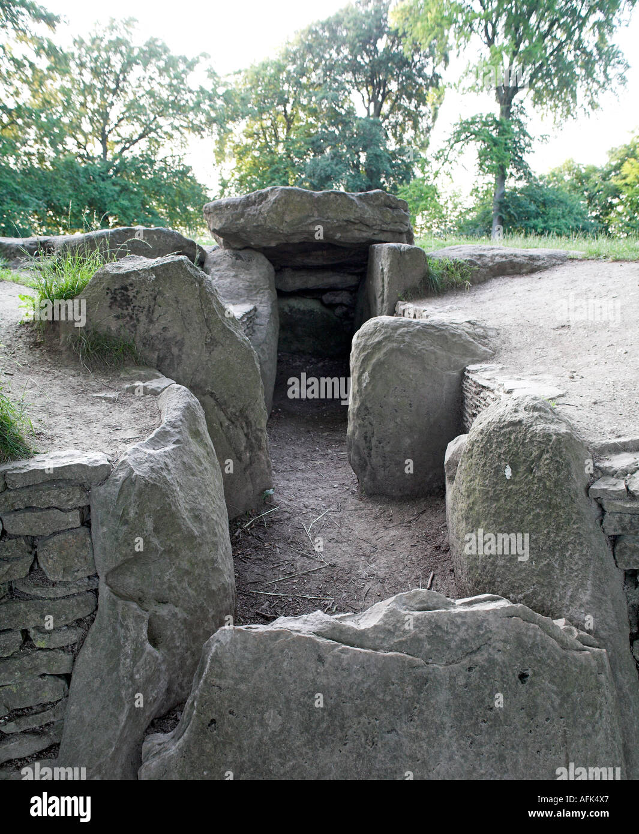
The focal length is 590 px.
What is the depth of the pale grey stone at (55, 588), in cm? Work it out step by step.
Opposite edges: (12, 581), (93, 589)
Actual span: about 34.8 cm
Apparent span = sqrt((93 - 12)^2 + (589 - 581)^2) = 81 px
Depth = focal length * actual span / apparent span = 590 * 34.8 / 81 = 253.5 cm
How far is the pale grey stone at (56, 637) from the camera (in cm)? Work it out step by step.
Opposite edges: (30, 636), (83, 634)
Actual span: about 22.9 cm
Apparent span = sqrt((83 - 30)^2 + (636 - 634)^2) = 53 px
Depth = focal length * actual span / apparent span = 590 * 22.9 / 53 = 254.9 cm
